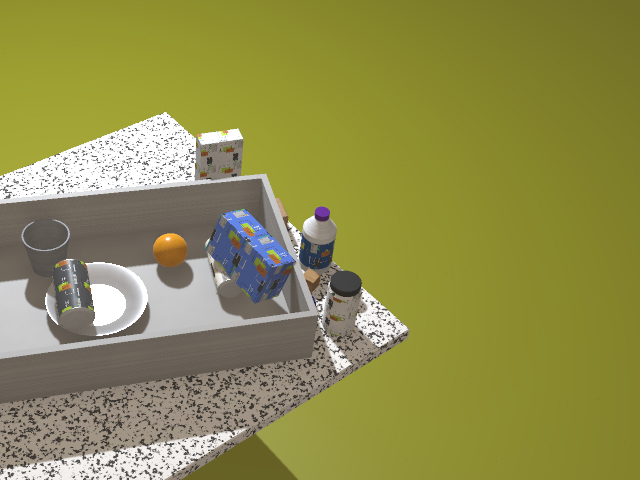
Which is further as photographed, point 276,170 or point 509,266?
point 276,170

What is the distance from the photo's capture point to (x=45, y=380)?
178.5 centimetres

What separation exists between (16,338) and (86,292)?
0.511 ft

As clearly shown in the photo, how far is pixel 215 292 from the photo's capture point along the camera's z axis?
2.04m

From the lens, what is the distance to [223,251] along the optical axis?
1994 millimetres

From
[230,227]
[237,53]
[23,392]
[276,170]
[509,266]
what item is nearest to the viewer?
[23,392]

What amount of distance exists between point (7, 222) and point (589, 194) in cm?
225.8

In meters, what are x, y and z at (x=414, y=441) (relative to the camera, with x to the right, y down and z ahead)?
(0.256, 0.545, 2.784)

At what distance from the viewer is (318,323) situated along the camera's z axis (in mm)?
2014

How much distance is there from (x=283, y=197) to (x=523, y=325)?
2.946 feet

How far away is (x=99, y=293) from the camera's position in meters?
2.00

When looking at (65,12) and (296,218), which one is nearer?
(296,218)

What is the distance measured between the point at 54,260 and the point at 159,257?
20.1 centimetres

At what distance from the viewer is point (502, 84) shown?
13.395 feet

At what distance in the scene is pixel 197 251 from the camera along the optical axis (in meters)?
2.12

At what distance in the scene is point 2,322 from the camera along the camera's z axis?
1.92 metres

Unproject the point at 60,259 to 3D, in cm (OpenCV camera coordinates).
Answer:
(-50.3, 3.8, 199.4)

